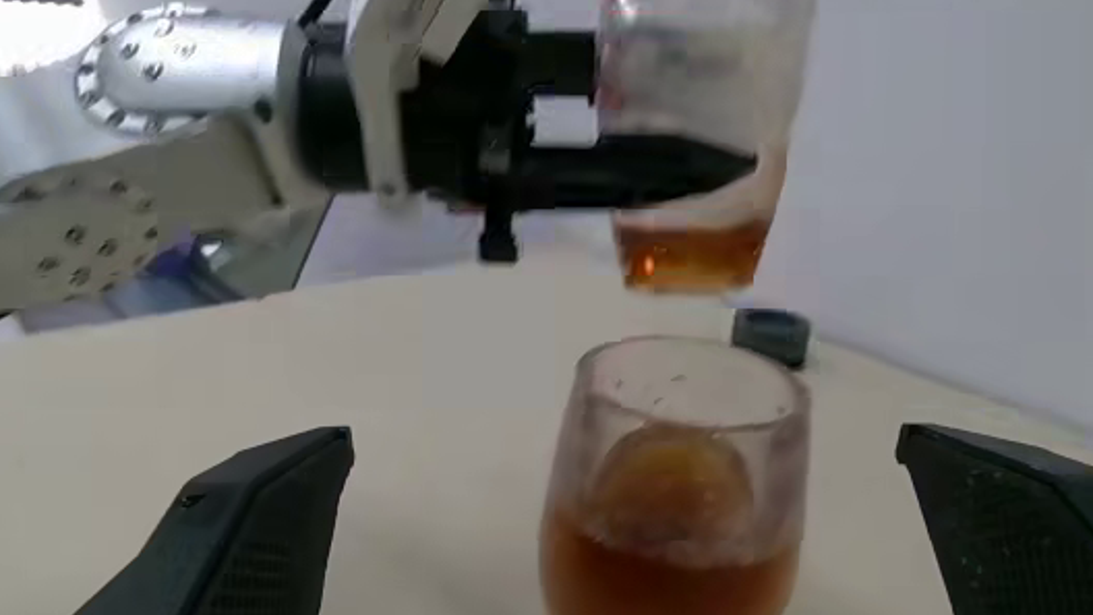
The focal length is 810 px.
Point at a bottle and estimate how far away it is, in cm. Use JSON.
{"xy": [709, 7], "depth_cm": 22.0}
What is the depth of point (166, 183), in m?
0.252
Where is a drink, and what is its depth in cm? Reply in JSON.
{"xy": [667, 593], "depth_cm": 19.6}
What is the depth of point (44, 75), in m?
0.248
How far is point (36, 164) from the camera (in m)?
0.233
